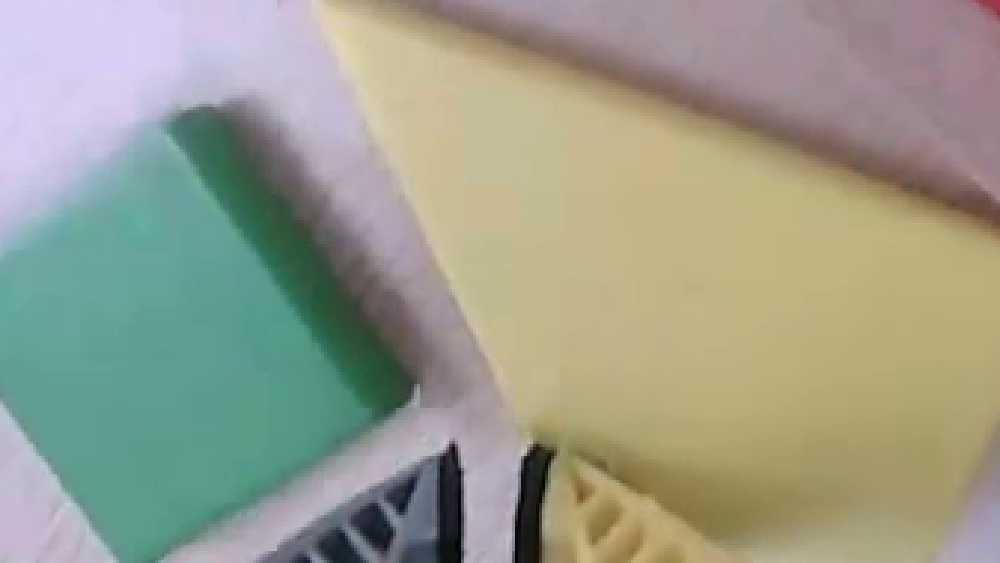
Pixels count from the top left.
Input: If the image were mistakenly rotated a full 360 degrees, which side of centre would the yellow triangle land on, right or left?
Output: right
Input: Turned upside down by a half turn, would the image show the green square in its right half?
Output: yes
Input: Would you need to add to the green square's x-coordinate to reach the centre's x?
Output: yes
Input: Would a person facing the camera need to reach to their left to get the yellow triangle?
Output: yes
